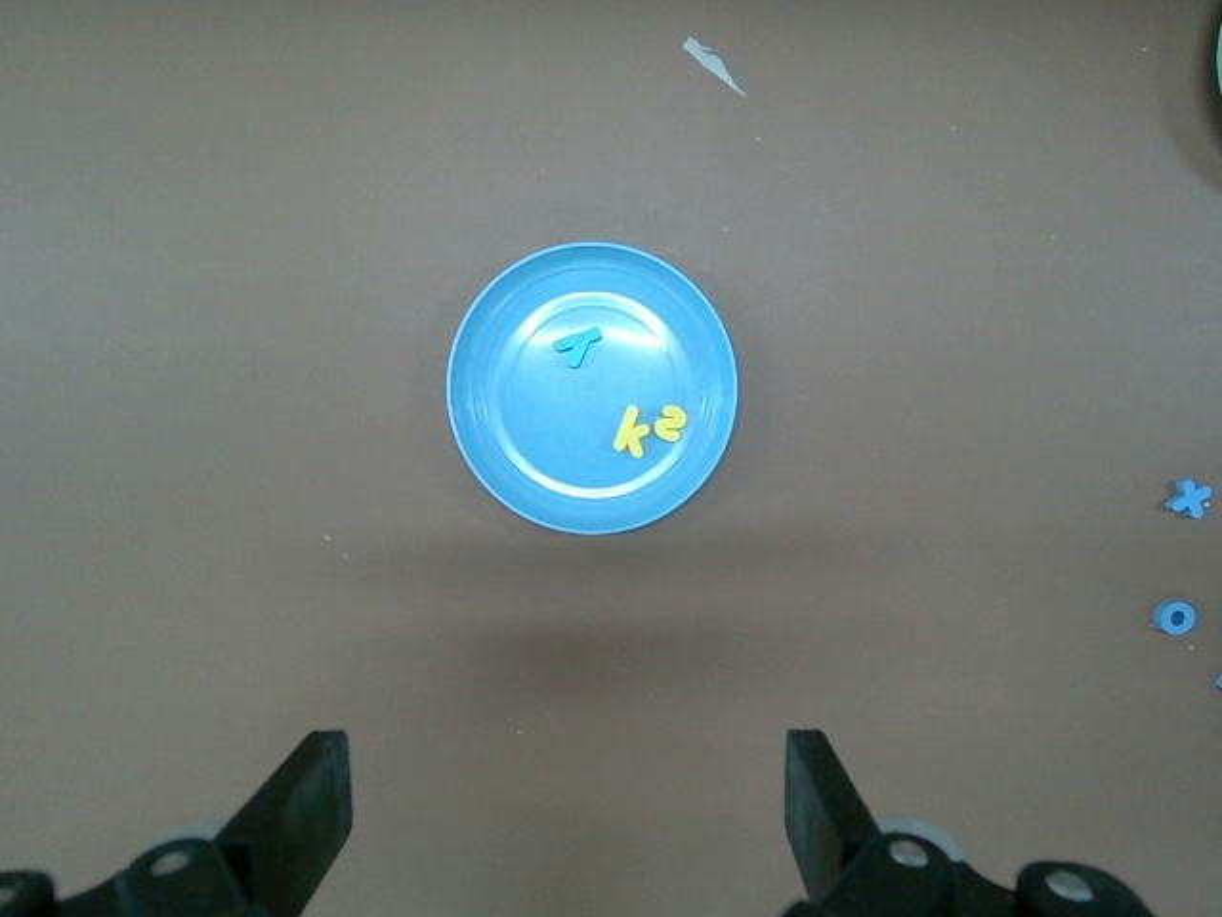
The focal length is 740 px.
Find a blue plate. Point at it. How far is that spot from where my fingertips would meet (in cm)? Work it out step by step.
Where the fingertips would meet: pixel (570, 746), depth ≈ 16.4 cm
Blue plate: pixel (592, 390), depth ≈ 52.2 cm
Ahead = object depth - fingertip depth = 52.2 - 16.4 = 35.8 cm
Right of the fingertips ≈ -0.7 cm
Down from the fingertips ≈ -11.6 cm
Straight-line distance = √(ahead² + right² + down²) = √(35.8² + (-0.7)² + (-11.6)²) = 37.6 cm
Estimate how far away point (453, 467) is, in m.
0.534
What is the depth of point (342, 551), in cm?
54.1
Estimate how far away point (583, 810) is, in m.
0.562
